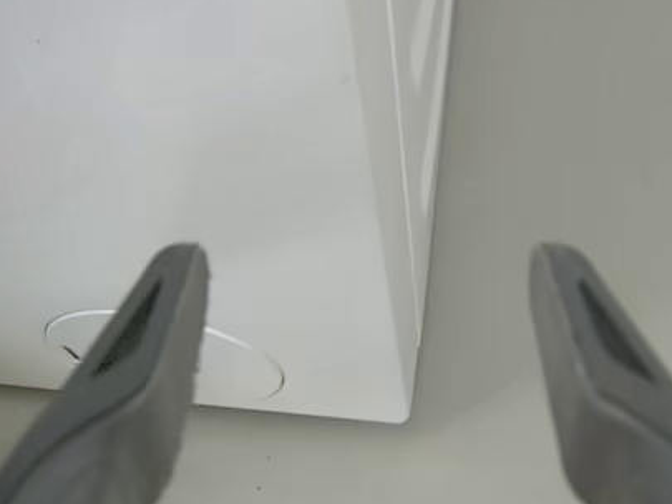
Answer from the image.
How much farther from the camera is point column 443, row 178 than point column 224, row 10? 13 in
Point column 181, row 58 and point column 480, row 310: which one is nearer to the camera? point column 181, row 58
Estimate the camera's range to point column 642, row 174. 20 in
Point column 480, row 310 and point column 443, row 178: distance? 4 in
Distance of point column 357, row 257 from the lens? 12 in
Depth of point column 319, row 108 from the viewer? 9 in
In three-dimensional space, how far apart are point column 357, row 257 and point column 181, row 58? 4 in
